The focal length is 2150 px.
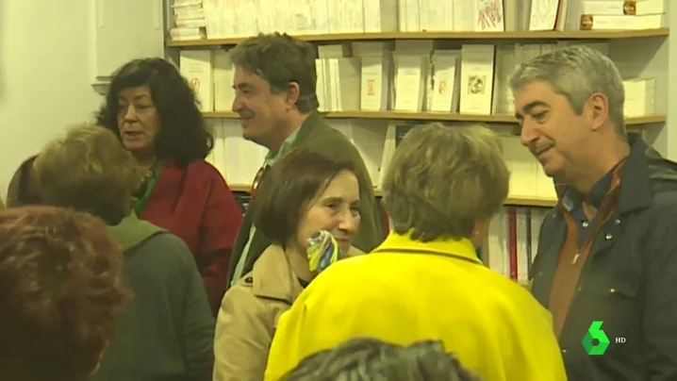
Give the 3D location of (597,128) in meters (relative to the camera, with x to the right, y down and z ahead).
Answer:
(0.58, -0.14, 4.79)

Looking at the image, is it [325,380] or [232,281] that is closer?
[325,380]

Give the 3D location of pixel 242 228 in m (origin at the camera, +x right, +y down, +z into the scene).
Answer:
(-0.27, 0.11, 6.10)

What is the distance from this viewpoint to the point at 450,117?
29.6ft

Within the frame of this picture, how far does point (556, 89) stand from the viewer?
486cm

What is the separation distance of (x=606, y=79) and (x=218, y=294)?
2.15 m

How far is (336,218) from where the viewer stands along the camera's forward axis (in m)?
4.97

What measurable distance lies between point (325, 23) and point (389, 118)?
0.63 metres

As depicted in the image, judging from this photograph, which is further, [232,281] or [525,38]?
[525,38]

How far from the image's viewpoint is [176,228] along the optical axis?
6746 mm

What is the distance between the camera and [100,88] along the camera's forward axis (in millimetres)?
10625

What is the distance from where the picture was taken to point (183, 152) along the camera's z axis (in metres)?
7.00

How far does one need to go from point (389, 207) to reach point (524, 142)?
82cm

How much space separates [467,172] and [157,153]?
303cm

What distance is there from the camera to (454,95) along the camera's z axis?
911 cm

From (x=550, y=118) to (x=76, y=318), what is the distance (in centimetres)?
215

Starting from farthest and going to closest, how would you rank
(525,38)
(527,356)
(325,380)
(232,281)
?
(525,38), (232,281), (527,356), (325,380)

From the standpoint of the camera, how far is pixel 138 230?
5109 millimetres

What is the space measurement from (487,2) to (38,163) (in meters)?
4.04

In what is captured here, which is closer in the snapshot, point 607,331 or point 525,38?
point 607,331

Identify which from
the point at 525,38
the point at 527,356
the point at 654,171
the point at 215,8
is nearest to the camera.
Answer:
the point at 527,356

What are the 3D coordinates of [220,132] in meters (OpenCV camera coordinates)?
(-0.59, -0.29, 10.70)

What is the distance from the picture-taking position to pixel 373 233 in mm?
6047
